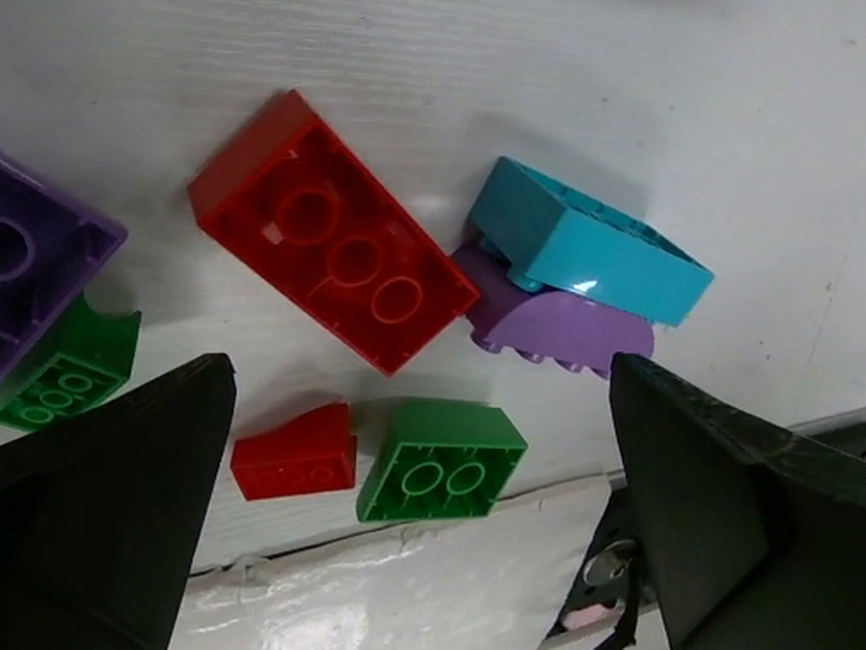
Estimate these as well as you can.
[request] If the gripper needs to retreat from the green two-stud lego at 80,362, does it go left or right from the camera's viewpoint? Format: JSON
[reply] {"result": "right"}
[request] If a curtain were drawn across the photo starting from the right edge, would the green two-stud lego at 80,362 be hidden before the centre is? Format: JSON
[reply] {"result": "no"}
